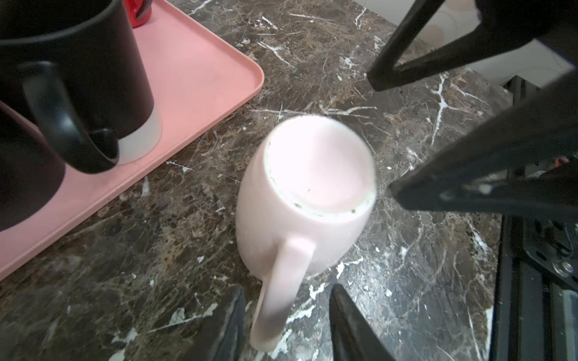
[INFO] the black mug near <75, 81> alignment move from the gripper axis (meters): 0.110 to the left / 0.084 up
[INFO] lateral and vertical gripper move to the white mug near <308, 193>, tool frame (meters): 0.009 to the right / 0.047 up
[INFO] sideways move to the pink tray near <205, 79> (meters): 0.093 to the left
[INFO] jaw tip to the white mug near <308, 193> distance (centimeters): 4.9
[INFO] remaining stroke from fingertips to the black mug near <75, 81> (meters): 0.057
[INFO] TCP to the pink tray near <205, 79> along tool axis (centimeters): 20.6
